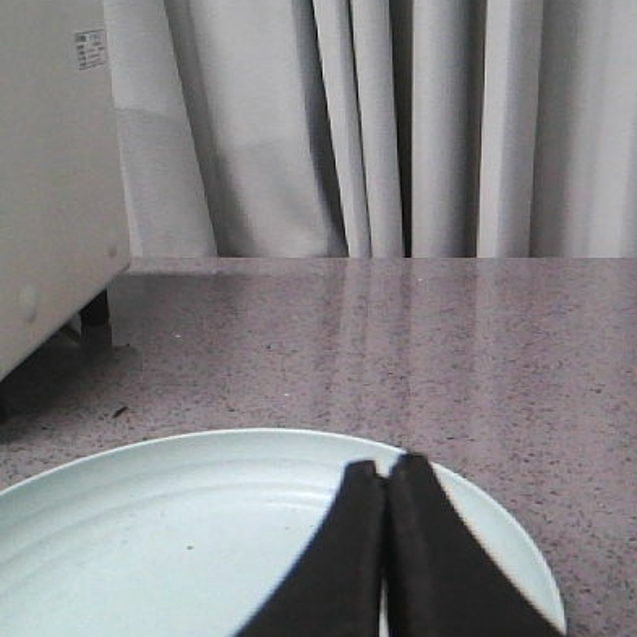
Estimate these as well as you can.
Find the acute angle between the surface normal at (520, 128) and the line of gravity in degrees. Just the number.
88

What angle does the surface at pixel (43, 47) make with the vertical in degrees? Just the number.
1

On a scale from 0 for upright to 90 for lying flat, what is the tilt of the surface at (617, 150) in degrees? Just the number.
1

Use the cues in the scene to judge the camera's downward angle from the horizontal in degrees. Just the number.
19

